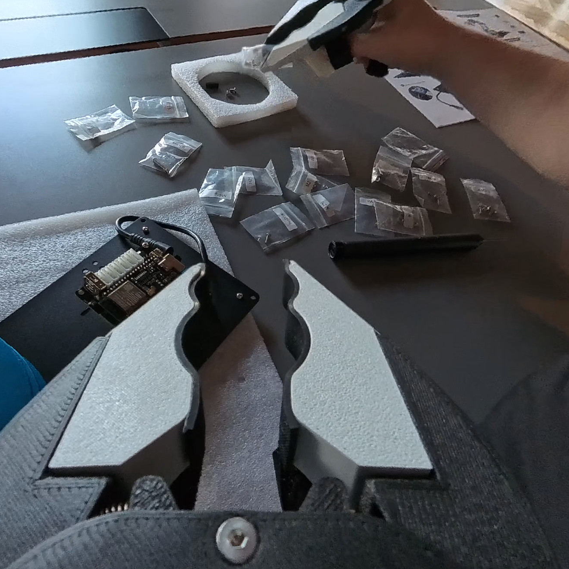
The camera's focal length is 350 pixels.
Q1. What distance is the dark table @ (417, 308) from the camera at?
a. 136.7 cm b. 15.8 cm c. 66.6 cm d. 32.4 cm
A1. d.

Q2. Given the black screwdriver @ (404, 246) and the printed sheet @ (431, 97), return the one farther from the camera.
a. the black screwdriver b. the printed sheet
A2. b.

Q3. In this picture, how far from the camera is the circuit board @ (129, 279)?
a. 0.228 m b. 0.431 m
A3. a.

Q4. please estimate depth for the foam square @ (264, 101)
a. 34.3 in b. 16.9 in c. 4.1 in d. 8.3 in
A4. b.

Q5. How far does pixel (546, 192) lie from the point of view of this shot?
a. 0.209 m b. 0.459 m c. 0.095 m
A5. b.

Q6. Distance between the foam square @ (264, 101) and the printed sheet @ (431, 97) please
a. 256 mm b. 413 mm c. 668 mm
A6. a.

